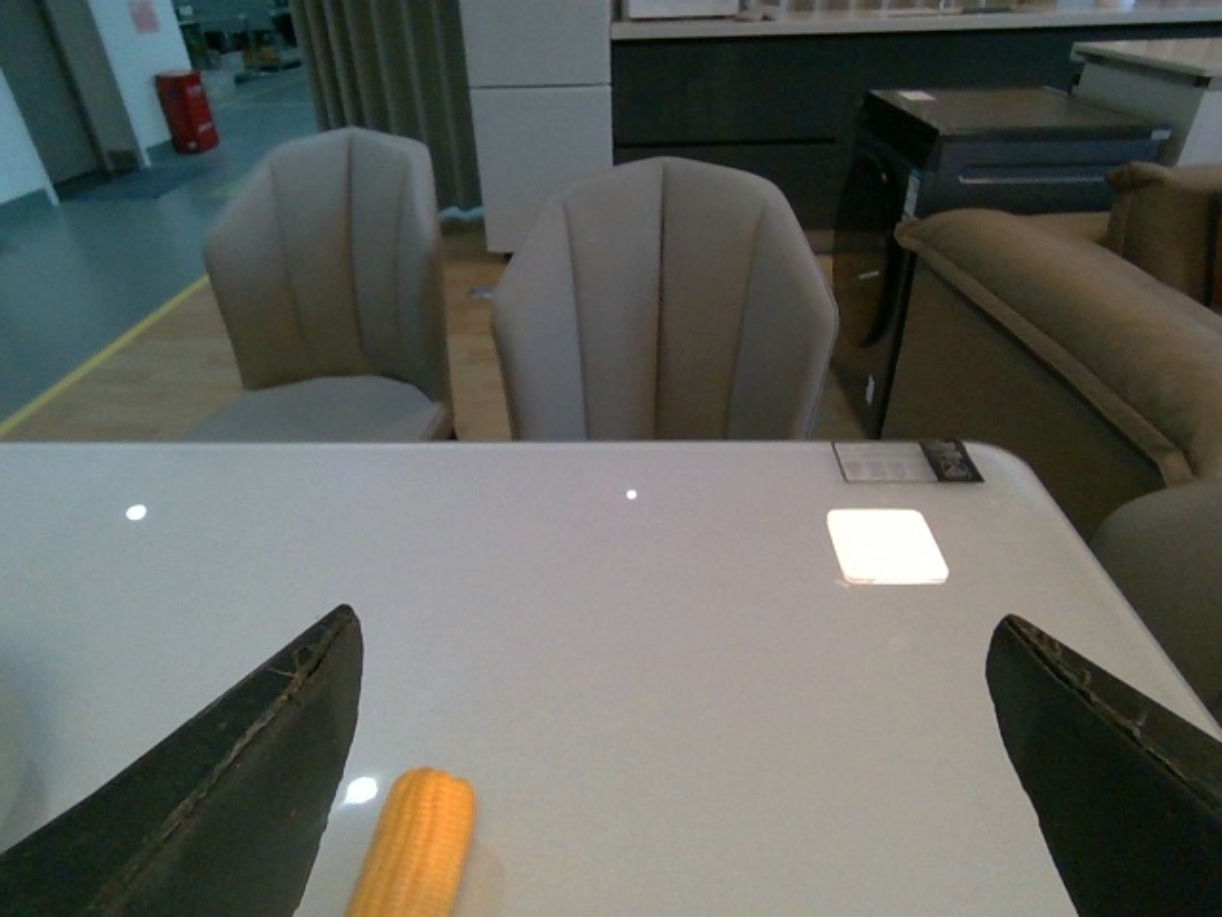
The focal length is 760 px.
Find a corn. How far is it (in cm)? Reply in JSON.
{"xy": [411, 845], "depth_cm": 37.9}
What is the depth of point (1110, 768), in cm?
7.8
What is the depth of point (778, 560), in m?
0.672
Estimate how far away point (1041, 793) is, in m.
0.089
